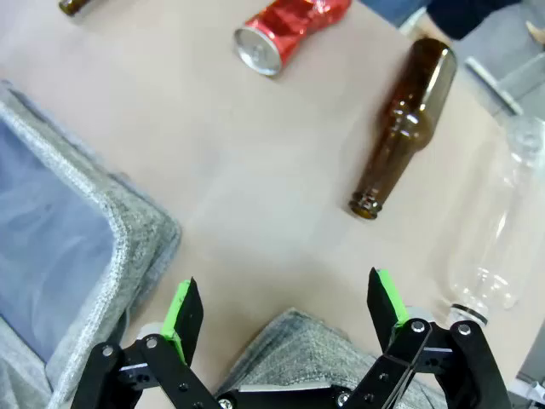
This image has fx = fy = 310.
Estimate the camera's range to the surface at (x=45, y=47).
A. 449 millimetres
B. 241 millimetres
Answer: B.
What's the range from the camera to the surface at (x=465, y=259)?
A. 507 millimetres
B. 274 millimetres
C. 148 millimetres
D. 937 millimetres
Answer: B.
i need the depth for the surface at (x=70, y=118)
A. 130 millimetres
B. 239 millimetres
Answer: B.
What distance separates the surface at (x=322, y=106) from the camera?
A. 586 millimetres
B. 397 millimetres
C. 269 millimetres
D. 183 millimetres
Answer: C.
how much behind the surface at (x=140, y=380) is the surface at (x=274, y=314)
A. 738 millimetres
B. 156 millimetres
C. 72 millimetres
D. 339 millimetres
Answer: B.
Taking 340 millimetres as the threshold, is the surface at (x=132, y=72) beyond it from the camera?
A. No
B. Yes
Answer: A.
